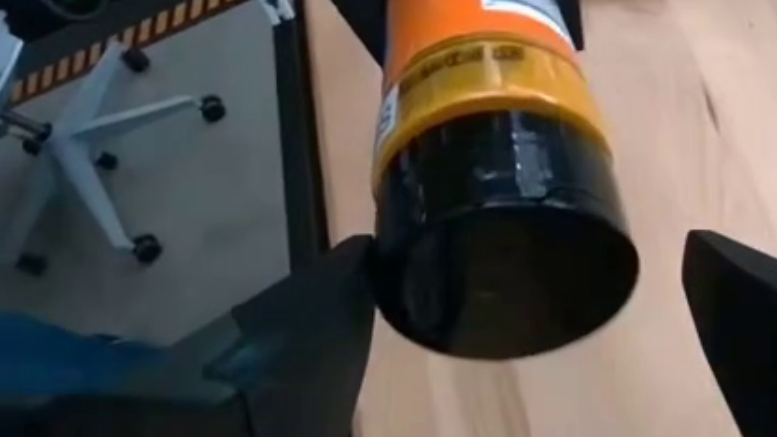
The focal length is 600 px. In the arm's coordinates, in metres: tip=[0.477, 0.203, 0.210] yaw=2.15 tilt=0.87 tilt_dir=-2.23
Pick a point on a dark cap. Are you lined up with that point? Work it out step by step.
Dark cap: at (505, 247)
Going straight down, the gripper lands at: (529, 259)
Error right in the image ≈ 0.001 m
Error up in the image ≈ -0.003 m
Image right, in the arm's axes = (cos(yaw), sin(yaw)) = (cos(2.15), sin(2.15)) = (-0.547, 0.837)
Image up, in the arm's axes = (-sin(yaw), cos(yaw)) = (-0.837, -0.547)
Move = error right × image right + error up × image up = 0.001 × (-0.547, 0.837) + (-0.003) × (-0.837, -0.547) = (0.002, 0.002) m
Target = tip + move = (0.477, 0.203) + (0.002, 0.002) = (0.479, 0.205) m
Distance to move = √(0.002² + 0.002²) = 0.003 m
Lined up (within 0.02 m)? 0.003 < 0.02, so yes
